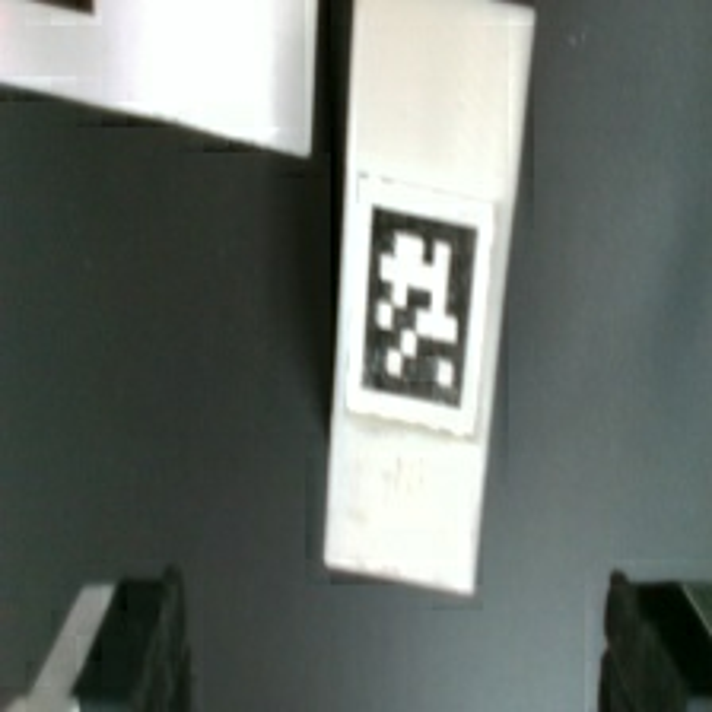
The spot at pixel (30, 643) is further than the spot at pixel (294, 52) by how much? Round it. approximately 0.02 metres
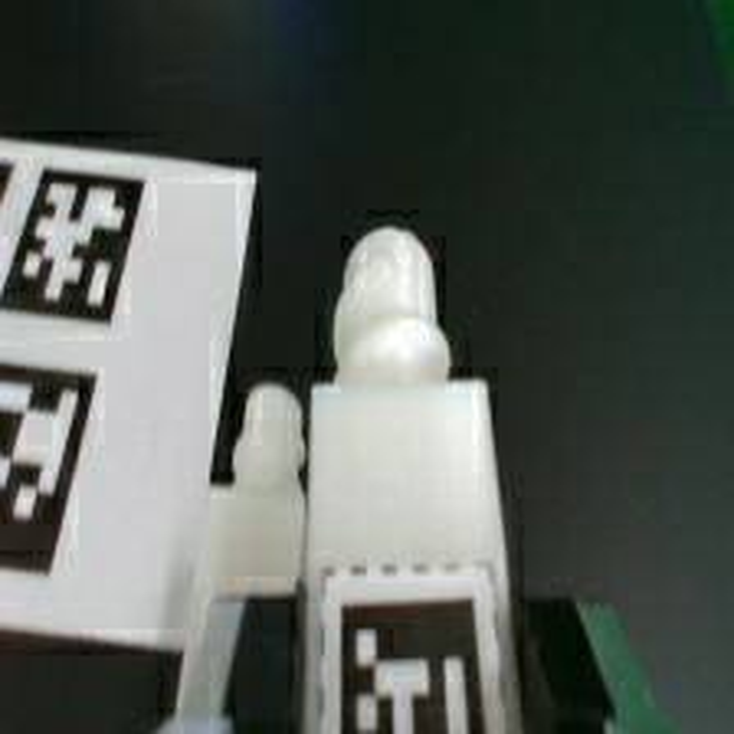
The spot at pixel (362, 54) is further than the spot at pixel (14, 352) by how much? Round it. approximately 0.07 metres
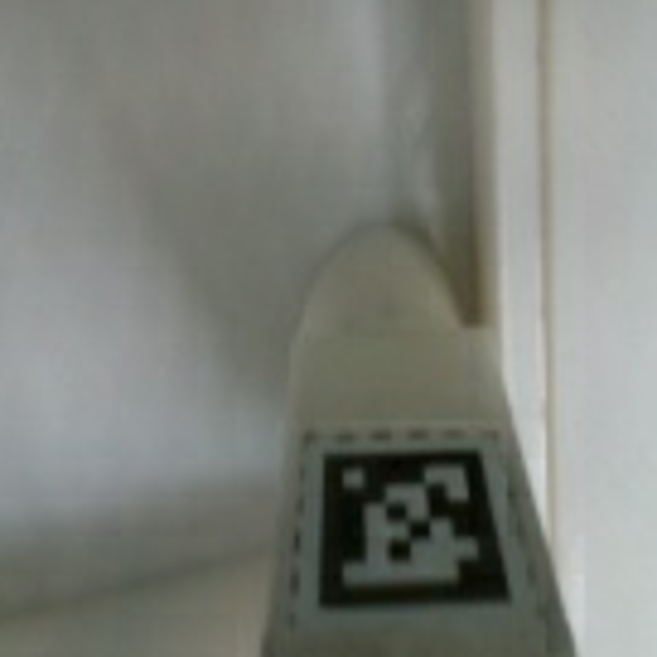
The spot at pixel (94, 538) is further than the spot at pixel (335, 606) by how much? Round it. approximately 0.08 metres
